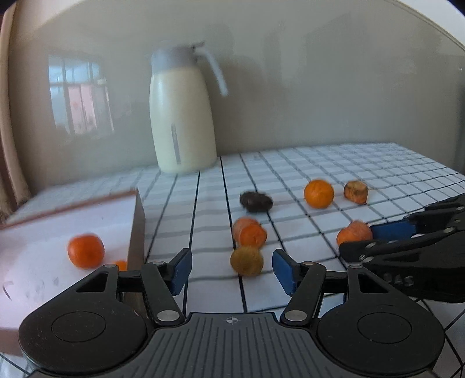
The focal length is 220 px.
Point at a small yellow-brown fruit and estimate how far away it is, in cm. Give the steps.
Location: (246, 260)
Edge pixels: (230, 261), (263, 261)
Size in the image = 263 - 230 = 33 px
Real size ≈ 2.7 cm
Distance from the camera = focal length * real size / size in the image = 220 * 2.7 / 33 = 18.0 cm
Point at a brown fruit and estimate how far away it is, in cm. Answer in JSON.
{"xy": [356, 190], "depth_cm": 25.6}
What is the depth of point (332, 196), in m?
0.255
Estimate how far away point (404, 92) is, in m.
0.490
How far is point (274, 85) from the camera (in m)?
0.480
